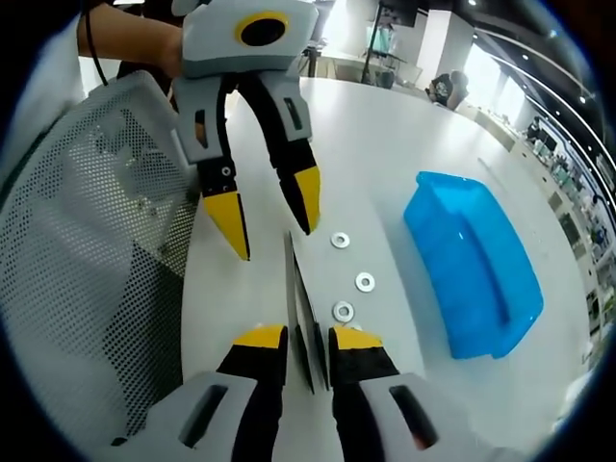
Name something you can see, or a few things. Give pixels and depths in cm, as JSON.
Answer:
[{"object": "washers", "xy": [364, 281], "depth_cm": 15.0}, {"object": "container", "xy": [482, 261], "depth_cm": 16.9}, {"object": "tweezers", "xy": [304, 298], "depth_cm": 13.8}]

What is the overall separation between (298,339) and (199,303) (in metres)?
0.074

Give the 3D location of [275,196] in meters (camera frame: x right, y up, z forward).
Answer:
(-0.032, 0.037, 0.191)

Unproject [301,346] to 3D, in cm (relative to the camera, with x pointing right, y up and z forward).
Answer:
(-0.5, -7.2, 11.8)

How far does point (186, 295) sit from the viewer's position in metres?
0.127

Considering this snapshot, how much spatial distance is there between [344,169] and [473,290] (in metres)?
0.184

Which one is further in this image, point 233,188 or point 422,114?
point 422,114

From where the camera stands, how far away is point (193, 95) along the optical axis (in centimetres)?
8.7

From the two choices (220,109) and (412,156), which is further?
(412,156)

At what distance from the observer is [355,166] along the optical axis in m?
0.234

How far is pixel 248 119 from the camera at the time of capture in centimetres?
29.2

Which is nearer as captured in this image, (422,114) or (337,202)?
(337,202)

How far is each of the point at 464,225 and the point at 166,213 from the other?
1.099 ft

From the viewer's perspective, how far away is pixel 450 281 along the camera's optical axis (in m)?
0.129

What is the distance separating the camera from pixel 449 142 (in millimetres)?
359

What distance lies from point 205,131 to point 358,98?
0.481m

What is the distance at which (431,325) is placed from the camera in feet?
0.428

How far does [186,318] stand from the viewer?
11.7 cm
